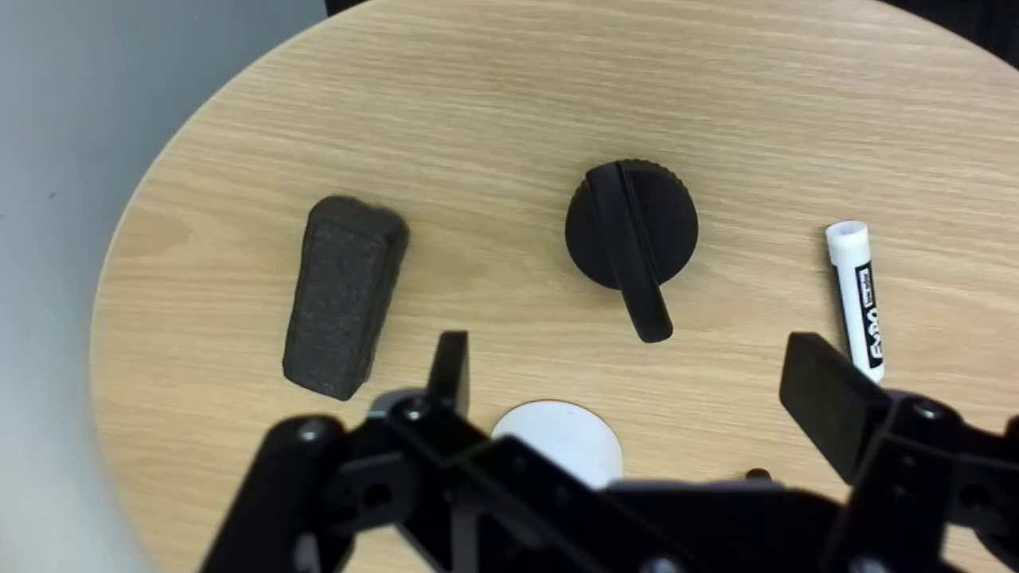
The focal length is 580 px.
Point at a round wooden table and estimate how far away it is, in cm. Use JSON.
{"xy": [182, 334], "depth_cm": 39.9}
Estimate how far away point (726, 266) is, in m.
0.318
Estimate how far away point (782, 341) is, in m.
0.332
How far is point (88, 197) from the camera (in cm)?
47.7
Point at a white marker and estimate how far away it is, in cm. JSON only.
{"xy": [858, 298], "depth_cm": 30.5}
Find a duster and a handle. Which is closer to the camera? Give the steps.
Duster: pixel (339, 306), depth: about 34.3 cm
Handle: pixel (634, 231), depth: about 26.7 cm
Compare the depths: 26.7 < 34.3
Closer to the camera: handle
